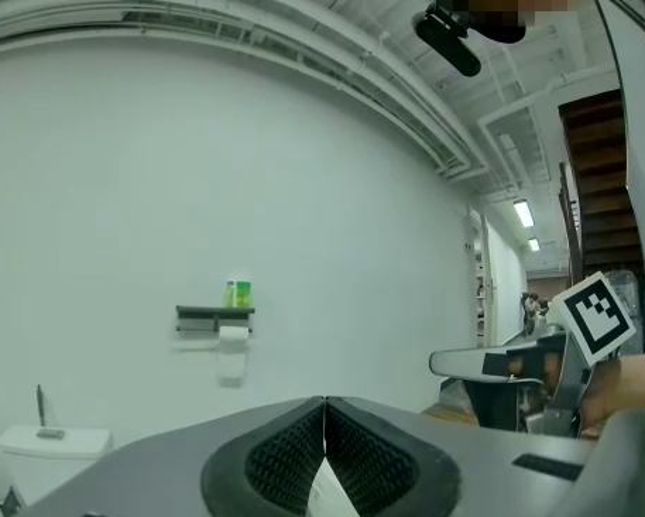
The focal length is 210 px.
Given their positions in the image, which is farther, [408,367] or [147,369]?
[408,367]

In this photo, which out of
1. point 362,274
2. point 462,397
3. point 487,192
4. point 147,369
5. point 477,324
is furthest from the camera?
point 487,192

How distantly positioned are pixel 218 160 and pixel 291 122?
0.534 meters

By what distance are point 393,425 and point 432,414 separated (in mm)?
2003

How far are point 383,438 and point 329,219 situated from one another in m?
1.175

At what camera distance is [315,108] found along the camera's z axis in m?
1.318

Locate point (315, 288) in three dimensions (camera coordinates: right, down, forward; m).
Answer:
(-0.036, 0.153, 1.066)

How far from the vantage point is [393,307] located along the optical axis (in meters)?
1.369

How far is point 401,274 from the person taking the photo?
147.3cm

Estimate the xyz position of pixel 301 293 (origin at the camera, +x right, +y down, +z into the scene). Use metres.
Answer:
(-0.103, 0.167, 1.018)

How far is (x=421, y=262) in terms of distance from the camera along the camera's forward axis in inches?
64.84

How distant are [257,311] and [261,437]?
88.8 cm

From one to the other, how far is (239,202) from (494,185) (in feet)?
10.923

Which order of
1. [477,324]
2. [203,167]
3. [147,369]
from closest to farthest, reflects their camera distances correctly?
[147,369] → [203,167] → [477,324]

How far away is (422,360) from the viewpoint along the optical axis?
1.477 metres

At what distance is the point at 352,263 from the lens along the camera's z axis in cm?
123.1

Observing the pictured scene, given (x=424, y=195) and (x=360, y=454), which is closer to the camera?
(x=360, y=454)

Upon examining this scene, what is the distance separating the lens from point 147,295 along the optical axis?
2.173 ft

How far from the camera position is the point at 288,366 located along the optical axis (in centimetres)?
90.6

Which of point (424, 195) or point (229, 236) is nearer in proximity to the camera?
point (229, 236)

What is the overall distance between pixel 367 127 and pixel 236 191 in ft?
4.040

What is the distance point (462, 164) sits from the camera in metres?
2.000

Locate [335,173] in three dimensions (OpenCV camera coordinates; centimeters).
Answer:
(7.7, -52.6, 129.0)
